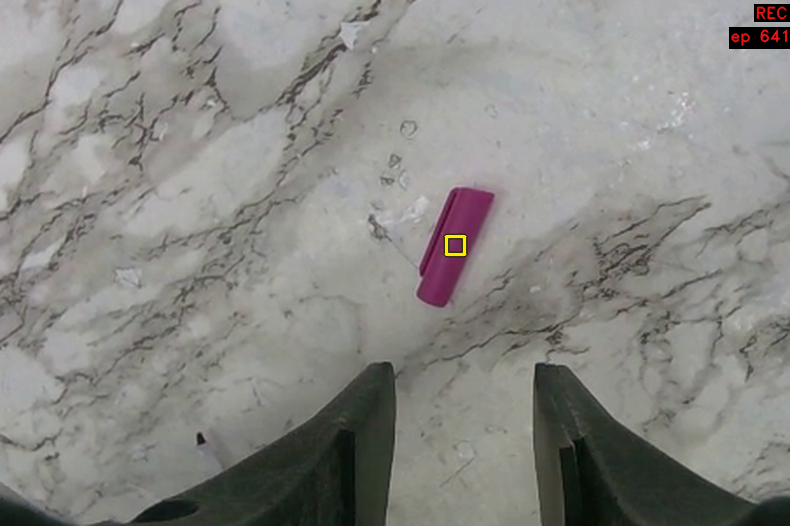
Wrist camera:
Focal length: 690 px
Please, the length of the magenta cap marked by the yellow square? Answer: Roughly 4.1 cm
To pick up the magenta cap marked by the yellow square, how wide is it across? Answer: Roughly 1.4 cm
